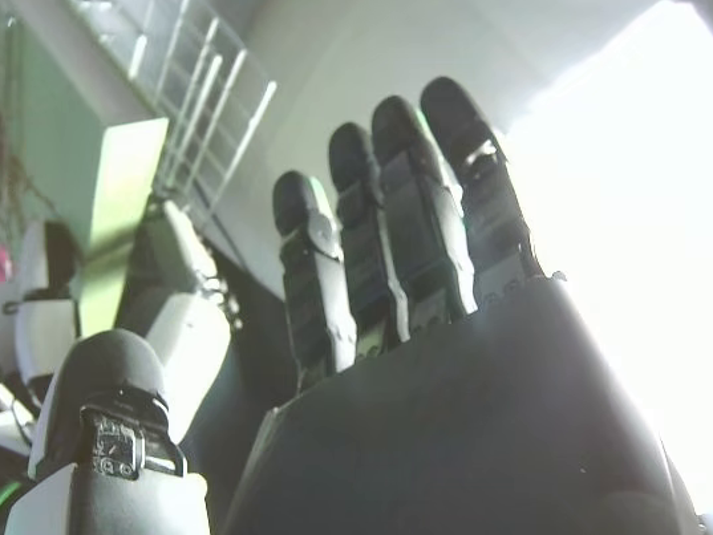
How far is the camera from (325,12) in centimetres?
42.6

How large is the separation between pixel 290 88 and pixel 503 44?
222 millimetres

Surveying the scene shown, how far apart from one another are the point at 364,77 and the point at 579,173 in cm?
22.8

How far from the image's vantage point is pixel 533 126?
391 mm

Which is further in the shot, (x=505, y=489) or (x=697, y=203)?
(x=697, y=203)

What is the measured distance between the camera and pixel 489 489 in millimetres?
61

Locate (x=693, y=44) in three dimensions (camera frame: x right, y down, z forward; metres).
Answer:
(0.268, -0.178, 0.330)

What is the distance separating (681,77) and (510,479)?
0.413m

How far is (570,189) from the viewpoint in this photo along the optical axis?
397 millimetres

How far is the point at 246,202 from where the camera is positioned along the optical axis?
1.821 ft

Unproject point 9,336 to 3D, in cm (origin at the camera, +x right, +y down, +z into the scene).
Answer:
(-47.6, 9.5, 59.9)

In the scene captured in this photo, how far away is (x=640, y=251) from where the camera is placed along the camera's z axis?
1.298 feet

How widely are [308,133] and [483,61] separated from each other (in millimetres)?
197

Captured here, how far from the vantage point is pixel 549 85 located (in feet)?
1.233

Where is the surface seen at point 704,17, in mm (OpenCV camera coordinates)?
(272, -196, 324)

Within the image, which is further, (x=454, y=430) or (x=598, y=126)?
(x=598, y=126)

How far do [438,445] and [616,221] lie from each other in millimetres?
403

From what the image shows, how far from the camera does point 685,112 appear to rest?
1.131 ft

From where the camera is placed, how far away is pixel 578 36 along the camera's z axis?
1.171ft

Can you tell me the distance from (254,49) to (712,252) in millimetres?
489
